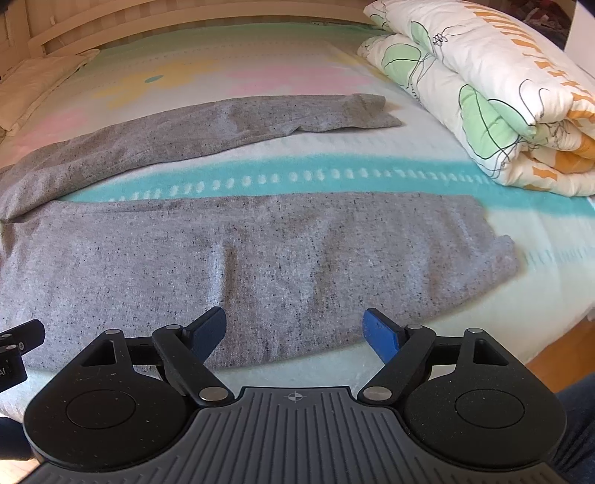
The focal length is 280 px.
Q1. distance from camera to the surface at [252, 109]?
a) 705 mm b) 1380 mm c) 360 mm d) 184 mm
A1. c

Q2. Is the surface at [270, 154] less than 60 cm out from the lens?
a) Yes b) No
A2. a

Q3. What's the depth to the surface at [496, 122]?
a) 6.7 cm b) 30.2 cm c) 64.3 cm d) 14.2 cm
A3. b

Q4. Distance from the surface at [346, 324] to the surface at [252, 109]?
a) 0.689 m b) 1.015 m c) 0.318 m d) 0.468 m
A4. c

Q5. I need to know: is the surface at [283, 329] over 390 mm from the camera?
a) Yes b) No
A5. b

